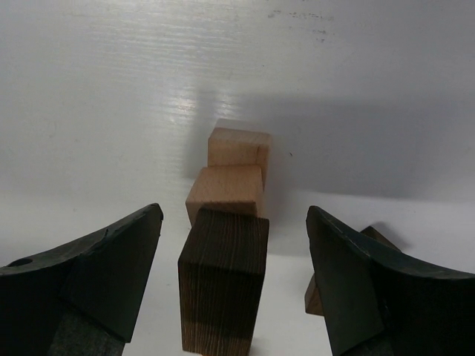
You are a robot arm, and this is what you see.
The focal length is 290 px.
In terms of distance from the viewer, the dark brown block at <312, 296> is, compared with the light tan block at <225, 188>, farther.
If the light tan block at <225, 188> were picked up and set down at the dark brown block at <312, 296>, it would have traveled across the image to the right.
